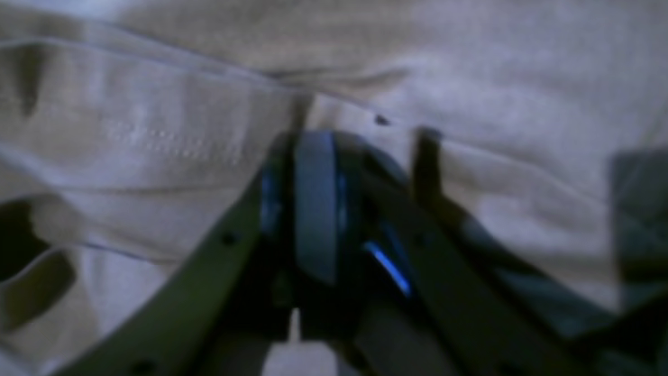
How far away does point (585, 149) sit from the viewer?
99 millimetres

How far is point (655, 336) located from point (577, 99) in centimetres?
4.9

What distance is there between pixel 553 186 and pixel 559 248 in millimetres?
13

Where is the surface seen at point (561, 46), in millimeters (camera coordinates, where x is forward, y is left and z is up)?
(99, -45, 28)

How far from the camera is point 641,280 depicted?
0.097 metres

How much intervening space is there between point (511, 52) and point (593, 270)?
47mm

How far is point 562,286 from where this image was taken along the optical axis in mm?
102

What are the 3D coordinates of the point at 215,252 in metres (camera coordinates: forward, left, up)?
(0.079, 0.019, -0.010)

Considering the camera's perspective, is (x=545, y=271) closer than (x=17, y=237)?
Yes

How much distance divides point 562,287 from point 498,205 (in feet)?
0.068

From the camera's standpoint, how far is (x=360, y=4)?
0.373ft

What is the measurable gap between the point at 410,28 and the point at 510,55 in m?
0.023

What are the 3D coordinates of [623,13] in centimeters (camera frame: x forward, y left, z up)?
(9.5, -5.5, 3.3)

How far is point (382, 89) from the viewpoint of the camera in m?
0.116

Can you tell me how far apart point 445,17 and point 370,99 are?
0.080ft

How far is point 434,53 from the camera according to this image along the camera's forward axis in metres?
0.110

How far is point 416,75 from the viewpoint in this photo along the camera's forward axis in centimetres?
11.2

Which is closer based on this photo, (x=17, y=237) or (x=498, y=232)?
(x=498, y=232)

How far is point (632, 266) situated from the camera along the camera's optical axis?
3.81 inches

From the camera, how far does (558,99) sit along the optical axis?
10.0 centimetres

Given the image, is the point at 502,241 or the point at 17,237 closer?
the point at 502,241
